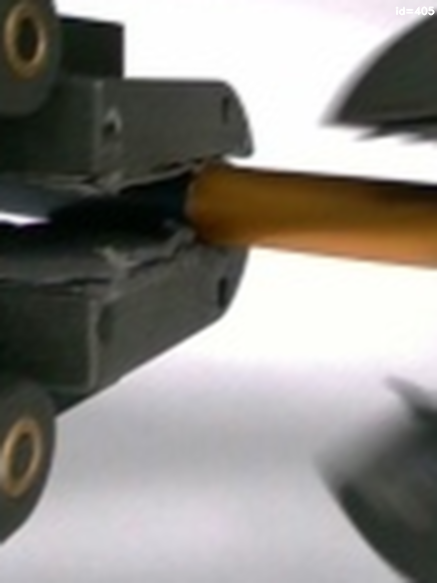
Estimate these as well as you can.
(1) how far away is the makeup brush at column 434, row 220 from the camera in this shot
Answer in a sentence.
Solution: Seen from the camera, the makeup brush at column 434, row 220 lies at a depth of 8.6cm.
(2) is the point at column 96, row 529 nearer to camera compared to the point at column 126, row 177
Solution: no
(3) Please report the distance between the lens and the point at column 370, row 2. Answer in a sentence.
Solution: From the look of it, the point at column 370, row 2 is 21.3cm from the camera.
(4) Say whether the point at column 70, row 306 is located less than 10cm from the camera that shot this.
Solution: yes
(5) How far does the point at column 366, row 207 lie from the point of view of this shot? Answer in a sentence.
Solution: The point at column 366, row 207 has a depth from the camera of 8.8cm.
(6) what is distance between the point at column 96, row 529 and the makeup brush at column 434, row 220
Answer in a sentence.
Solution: Going straight from the point at column 96, row 529 to the makeup brush at column 434, row 220 covers 13.3cm.
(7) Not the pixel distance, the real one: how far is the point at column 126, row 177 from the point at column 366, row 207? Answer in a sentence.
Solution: The segment joining the point at column 126, row 177 and the point at column 366, row 207 has a length of 2.4cm.
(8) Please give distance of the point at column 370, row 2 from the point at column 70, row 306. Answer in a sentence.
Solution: A string stretched from the point at column 370, row 2 to the point at column 70, row 306 would measure 16.2cm.
